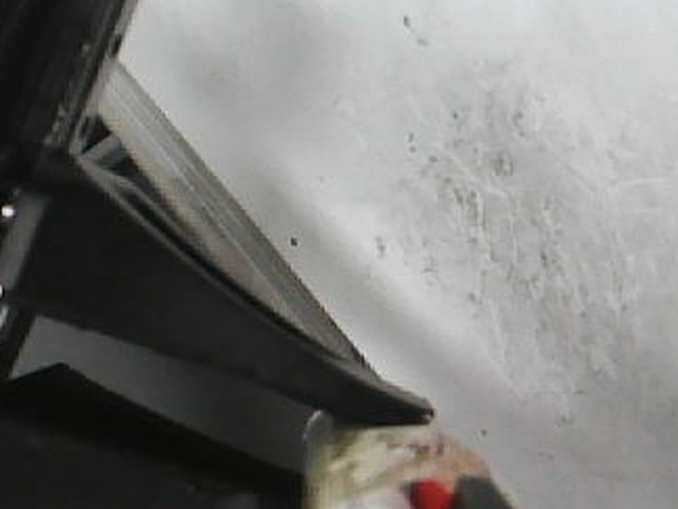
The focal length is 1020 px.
distance camera to the spot at [396, 95]	24.6 cm
camera depth of the spot at [543, 411]	23.4 cm
camera-to-spot at [122, 323] distance	15.6 cm
extra camera distance the spot at [457, 195] compared to the spot at [70, 49]	7.1 cm
the spot at [597, 99] depth	20.7 cm
